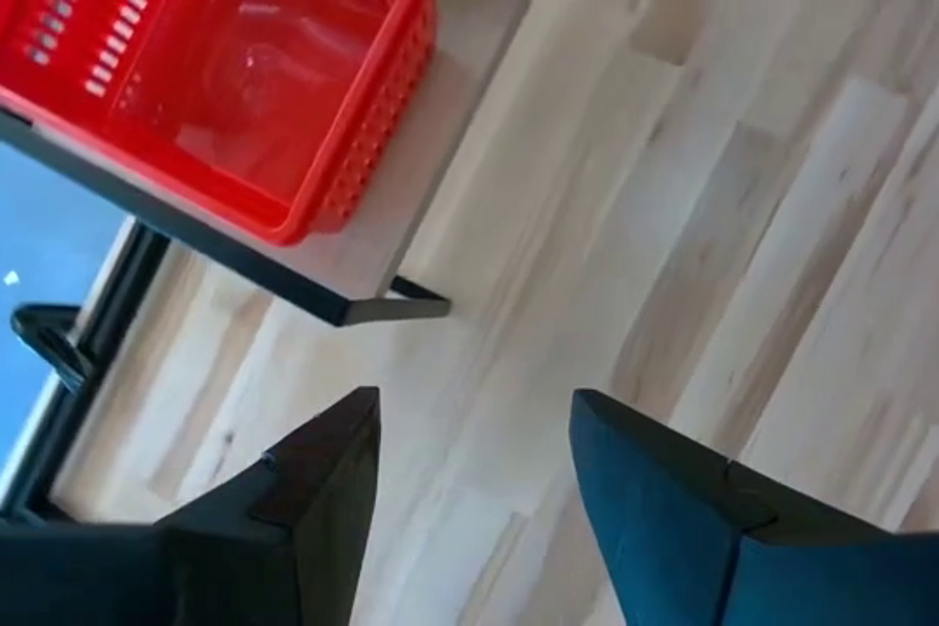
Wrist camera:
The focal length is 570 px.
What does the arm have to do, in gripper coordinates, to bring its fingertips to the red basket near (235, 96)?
Move the gripper 9.9 centimeters left, 6.3 centimeters up and 17.0 centimeters forward.

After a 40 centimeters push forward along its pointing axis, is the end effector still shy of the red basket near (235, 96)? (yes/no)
No

